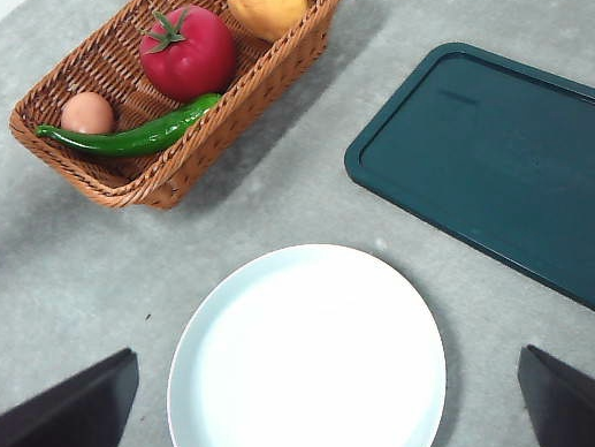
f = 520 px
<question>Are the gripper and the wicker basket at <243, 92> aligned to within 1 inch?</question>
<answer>Nope.</answer>
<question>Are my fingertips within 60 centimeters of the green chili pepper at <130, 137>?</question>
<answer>Yep.</answer>
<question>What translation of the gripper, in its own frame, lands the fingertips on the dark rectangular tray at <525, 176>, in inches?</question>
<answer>Right: 5.7 inches; down: 1.0 inches; forward: 10.7 inches.</answer>
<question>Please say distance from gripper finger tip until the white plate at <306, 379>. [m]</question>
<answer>0.234 meters.</answer>
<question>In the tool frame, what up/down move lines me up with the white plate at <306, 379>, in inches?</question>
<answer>Down: 5.6 inches.</answer>
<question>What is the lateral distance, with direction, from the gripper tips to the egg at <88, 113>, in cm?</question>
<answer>Left: 21.5 centimeters.</answer>
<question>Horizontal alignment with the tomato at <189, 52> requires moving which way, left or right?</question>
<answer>Left.</answer>
